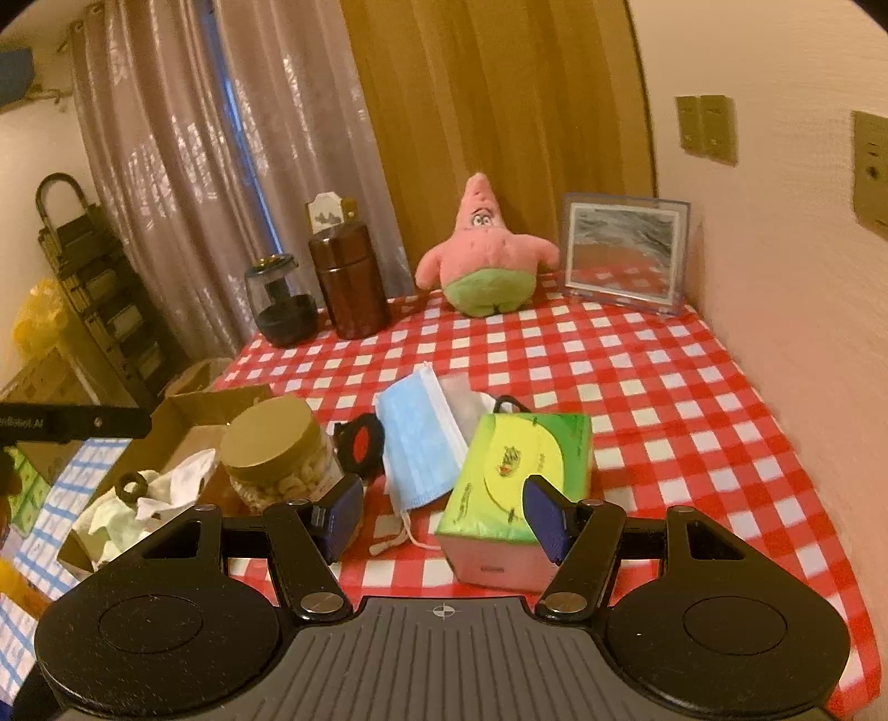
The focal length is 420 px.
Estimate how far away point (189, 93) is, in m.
1.22
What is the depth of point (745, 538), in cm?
26.2
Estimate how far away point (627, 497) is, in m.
0.34
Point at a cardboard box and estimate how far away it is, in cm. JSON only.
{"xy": [189, 424], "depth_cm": 58.6}
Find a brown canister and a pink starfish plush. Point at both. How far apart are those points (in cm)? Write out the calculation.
Brown canister: pixel (343, 256), depth ≈ 64.9 cm
Pink starfish plush: pixel (485, 266), depth ≈ 61.7 cm
Gap across the image ≈ 23.1 cm
Depth gap = 64.9 - 61.7 = 3.2 cm
Straight-line distance = √(gap across the image² + depth gap²) = √(23.1² + 3.2²) = 23.3 cm
